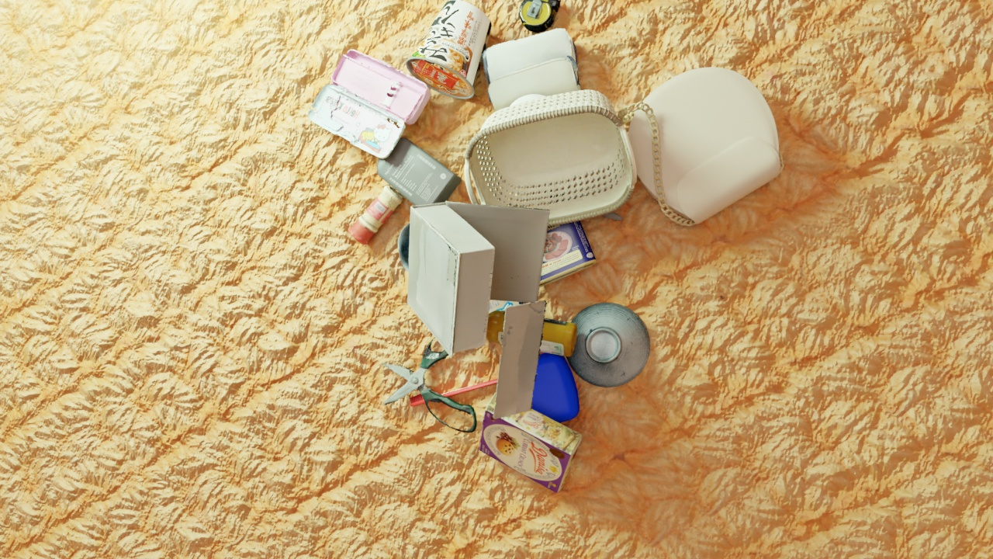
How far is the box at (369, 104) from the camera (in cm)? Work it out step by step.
Edge pixels: (333, 72), (417, 119)
Actual size ≈ 16.6 cm
Size in pixels = sqrt((417 - 333)^2 + (119 - 72)^2) = 96 px
Focal length ≈ 710 px
Distance from the camera = focal length * actual size / size in pixels = 710 * 16.6 / 96 = 122.8 cm
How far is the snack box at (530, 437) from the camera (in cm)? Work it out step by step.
Edge pixels: (482, 420), (570, 461)
Actual size ≈ 15.0 cm
Size in pixels = sqrt((570 - 482)^2 + (461 - 420)^2) = 97 px
Distance from the camera = focal length * actual size / size in pixels = 710 * 15.0 / 97 = 109.8 cm
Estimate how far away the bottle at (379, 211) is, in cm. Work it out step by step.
Edge pixels: (395, 191), (355, 239)
Actual size ≈ 11.1 cm
Size in pixels = sqrt((395 - 355)^2 + (239 - 191)^2) = 62 px
Distance from the camera = focal length * actual size / size in pixels = 710 * 11.1 / 62 = 127.1 cm
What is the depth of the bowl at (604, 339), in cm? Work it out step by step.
Edge pixels: (607, 302), (607, 387)
Actual size ≈ 13.3 cm
Size in pixels = 387 - 302 = 85 px
Distance from the camera = focal length * actual size / size in pixels = 710 * 13.3 / 85 = 111.1 cm
